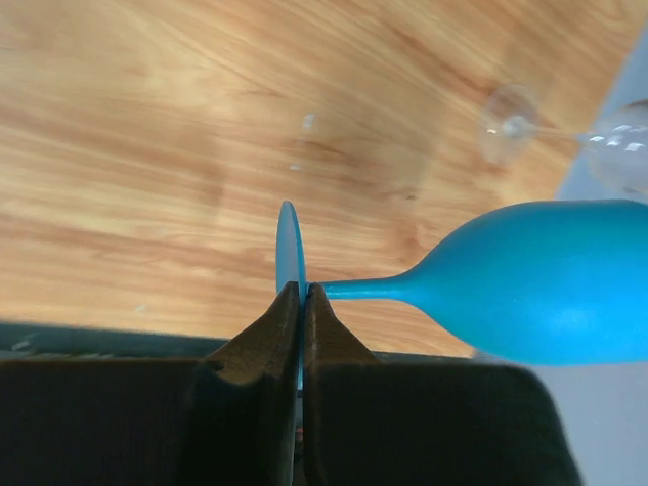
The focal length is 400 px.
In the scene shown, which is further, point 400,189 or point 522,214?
point 400,189

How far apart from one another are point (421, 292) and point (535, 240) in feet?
0.16

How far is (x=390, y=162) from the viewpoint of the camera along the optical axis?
31.5 centimetres

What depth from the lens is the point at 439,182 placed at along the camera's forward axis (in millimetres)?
343

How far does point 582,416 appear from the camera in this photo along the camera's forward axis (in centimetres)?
41.1

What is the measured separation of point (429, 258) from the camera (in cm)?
18.2

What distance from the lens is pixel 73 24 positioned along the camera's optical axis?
20.6cm

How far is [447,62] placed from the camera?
302 millimetres

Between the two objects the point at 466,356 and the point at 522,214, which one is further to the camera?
the point at 466,356

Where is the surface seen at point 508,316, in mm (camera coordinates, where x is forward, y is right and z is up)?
(159, 74, -29)

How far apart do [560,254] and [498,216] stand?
32mm

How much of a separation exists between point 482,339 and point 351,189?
0.17 metres

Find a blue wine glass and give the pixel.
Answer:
(540, 279)

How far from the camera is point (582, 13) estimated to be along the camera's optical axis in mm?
335

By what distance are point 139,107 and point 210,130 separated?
0.04 meters

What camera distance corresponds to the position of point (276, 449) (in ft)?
0.21

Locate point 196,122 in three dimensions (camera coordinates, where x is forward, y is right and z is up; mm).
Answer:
(248, -80, 76)

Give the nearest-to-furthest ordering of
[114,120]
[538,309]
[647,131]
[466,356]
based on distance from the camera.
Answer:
[538,309] → [114,120] → [647,131] → [466,356]
